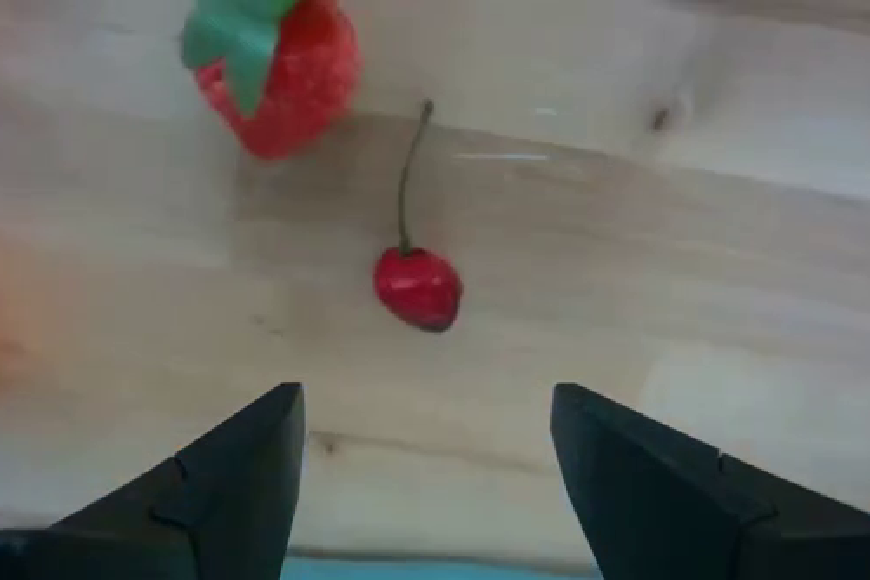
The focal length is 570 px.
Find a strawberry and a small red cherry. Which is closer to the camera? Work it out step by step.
Strawberry: pixel (316, 61), depth ≈ 10.1 cm
Small red cherry: pixel (417, 283), depth ≈ 13.6 cm
Compare the depths: 10.1 < 13.6
Closer: strawberry
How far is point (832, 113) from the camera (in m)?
0.13
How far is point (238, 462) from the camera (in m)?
0.07
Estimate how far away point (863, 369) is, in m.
0.15
